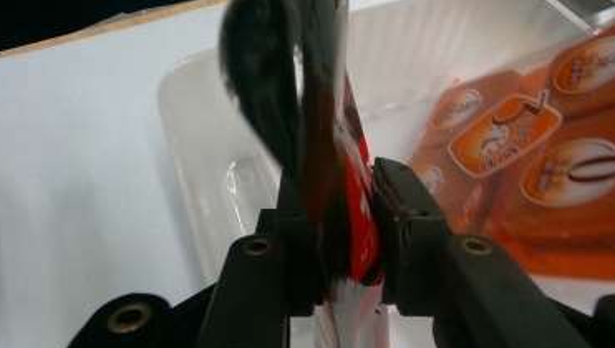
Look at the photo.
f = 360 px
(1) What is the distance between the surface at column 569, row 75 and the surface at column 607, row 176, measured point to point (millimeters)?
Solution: 74
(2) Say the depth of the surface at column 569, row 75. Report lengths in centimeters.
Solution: 17.5
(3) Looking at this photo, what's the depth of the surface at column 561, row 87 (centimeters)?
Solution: 17.5
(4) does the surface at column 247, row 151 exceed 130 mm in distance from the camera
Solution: yes
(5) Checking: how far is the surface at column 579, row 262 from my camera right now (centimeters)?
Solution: 13.0
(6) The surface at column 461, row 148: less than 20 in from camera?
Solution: yes
